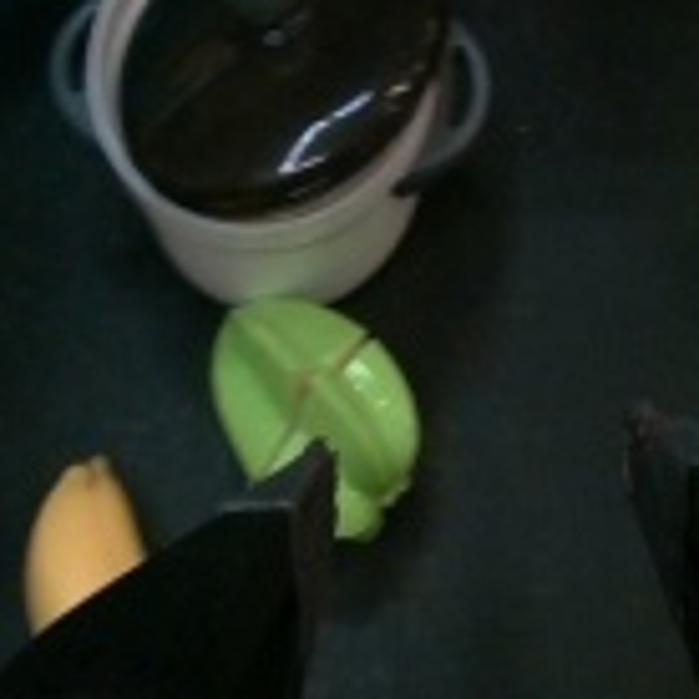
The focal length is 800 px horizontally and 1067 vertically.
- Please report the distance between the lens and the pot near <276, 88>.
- 9.6 inches
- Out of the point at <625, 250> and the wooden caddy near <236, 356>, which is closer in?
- I'd need a view that shows the wooden caddy, and this one doesn't.
